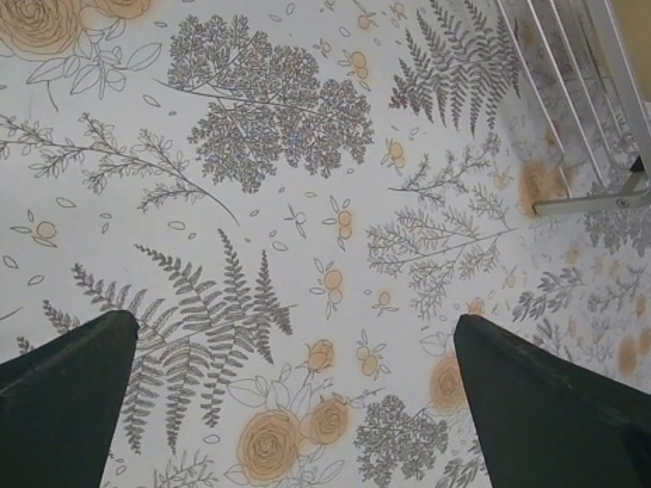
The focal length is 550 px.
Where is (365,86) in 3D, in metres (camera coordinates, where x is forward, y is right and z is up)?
(0.335, 0.024, 0.095)

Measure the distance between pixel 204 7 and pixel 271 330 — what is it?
0.550 feet

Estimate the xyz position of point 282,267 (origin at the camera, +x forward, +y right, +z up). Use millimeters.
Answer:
(299, -23, -13)

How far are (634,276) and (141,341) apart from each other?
489mm

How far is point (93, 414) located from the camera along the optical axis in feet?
0.386

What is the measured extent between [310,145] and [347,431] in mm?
169

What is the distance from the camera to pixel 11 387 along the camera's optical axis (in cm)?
8.7

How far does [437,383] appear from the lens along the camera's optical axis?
1.227 ft

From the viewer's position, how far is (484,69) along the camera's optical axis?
0.406 meters

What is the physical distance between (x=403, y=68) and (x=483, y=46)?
87mm

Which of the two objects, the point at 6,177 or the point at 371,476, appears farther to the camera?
the point at 371,476

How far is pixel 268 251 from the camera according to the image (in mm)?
293

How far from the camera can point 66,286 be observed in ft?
0.758

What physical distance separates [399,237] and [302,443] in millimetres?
139

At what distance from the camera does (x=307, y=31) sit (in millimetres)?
310

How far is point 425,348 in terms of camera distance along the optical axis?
367mm

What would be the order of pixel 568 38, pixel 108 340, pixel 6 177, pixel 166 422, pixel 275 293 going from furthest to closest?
pixel 568 38, pixel 275 293, pixel 166 422, pixel 6 177, pixel 108 340

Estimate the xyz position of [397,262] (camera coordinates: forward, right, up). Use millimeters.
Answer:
(352, 45, -12)

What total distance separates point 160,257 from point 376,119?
160mm

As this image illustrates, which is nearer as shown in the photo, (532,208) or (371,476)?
(371,476)

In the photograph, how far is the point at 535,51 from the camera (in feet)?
1.460

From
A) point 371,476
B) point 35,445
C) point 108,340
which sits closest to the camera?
point 35,445

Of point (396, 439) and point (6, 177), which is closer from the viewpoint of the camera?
point (6, 177)
